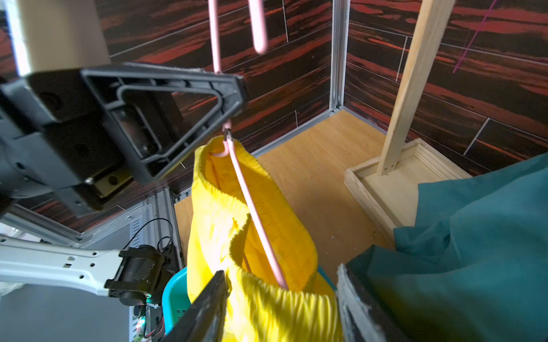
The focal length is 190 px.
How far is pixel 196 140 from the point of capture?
0.424 feet

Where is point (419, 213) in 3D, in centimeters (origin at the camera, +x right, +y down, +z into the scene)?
(33.2, 9.5, 44.8)

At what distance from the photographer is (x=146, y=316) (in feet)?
1.368

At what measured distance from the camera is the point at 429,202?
455 mm

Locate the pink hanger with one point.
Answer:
[256,216]

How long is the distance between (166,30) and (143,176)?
1.525 feet

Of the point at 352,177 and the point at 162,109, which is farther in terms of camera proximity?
the point at 352,177

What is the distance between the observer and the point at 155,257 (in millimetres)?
383

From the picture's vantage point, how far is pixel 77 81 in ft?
0.359

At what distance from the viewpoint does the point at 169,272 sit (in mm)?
427

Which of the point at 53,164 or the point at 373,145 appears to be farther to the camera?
the point at 373,145

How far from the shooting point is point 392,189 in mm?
509

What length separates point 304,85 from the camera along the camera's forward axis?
0.715 metres

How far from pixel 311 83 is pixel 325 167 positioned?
1.049 ft

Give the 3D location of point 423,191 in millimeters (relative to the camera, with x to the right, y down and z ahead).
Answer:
(363, 51, 476)

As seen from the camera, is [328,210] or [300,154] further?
[300,154]

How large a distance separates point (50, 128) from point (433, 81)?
66.8cm

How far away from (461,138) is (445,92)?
4.63 inches
